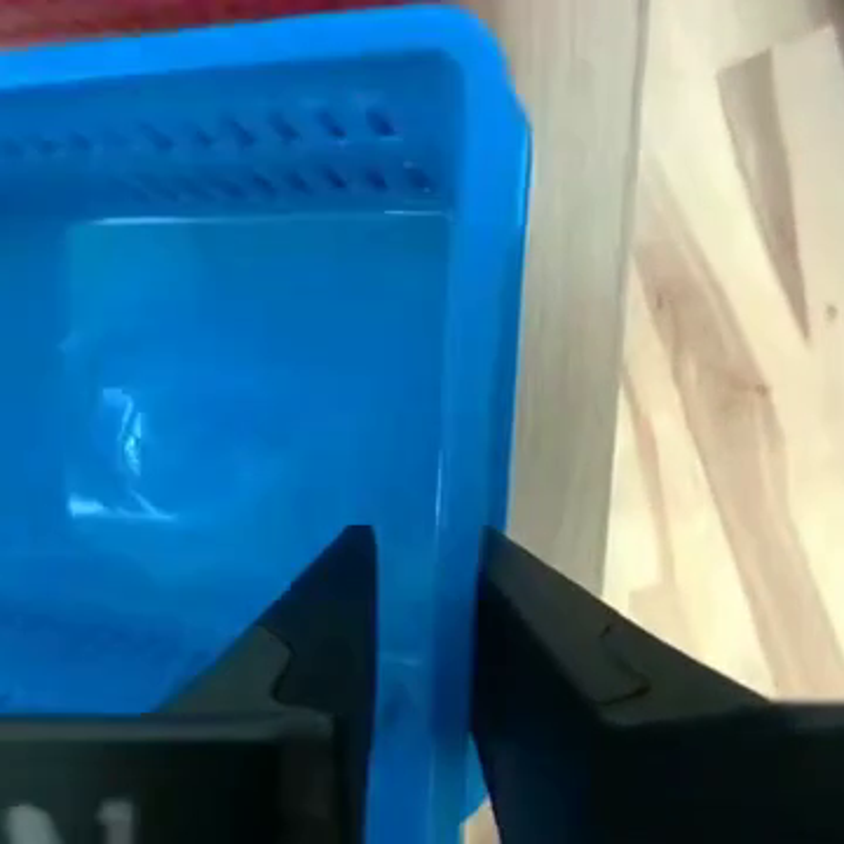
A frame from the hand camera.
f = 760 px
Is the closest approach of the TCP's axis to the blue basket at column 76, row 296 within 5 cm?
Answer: No.
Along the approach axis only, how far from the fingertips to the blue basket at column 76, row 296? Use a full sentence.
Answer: The along-axis distance from the fingertips to the blue basket at column 76, row 296 works out to 112 mm.
